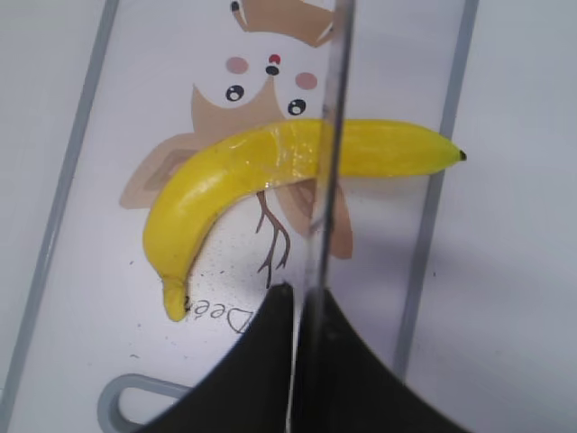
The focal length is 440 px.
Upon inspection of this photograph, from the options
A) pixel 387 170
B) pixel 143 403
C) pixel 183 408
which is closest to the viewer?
pixel 183 408

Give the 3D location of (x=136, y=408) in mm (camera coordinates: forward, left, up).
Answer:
(257, 89, -118)

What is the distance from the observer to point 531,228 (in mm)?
264

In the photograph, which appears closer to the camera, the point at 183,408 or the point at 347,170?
the point at 183,408

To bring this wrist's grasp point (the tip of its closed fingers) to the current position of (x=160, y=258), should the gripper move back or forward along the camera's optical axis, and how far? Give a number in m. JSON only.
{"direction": "forward", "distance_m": 0.115}

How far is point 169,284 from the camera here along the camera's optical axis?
0.242 metres

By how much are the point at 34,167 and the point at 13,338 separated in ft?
0.329

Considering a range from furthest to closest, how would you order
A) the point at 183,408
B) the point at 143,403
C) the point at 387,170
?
the point at 143,403
the point at 387,170
the point at 183,408

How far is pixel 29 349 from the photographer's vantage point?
256 millimetres

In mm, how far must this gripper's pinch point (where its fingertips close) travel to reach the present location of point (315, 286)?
137

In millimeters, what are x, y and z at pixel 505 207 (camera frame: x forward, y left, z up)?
(265, -127, -2)

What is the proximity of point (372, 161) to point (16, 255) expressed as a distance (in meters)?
0.212

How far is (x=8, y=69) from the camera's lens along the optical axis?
0.883 ft

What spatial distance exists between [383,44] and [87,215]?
20.3 cm

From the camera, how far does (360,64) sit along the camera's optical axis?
0.266 metres

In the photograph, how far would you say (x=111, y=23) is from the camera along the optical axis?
268 mm

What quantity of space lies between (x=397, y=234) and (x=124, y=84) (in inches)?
7.26

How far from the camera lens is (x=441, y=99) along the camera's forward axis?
26.7 centimetres

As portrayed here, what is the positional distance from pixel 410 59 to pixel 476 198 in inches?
3.62

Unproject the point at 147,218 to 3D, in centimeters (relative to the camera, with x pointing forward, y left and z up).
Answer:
(23.5, 7.6, -0.8)

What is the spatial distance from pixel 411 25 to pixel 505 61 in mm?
61

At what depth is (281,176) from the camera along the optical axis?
0.766ft

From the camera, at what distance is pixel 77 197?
262 millimetres

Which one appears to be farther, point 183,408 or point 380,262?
point 380,262

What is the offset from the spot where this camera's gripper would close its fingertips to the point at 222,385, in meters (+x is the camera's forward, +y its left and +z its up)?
(-0.047, 0.013, 0.003)

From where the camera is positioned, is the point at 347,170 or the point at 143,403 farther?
the point at 143,403

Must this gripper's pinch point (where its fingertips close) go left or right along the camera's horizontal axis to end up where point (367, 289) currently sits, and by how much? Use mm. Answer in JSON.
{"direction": "right", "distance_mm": 42}
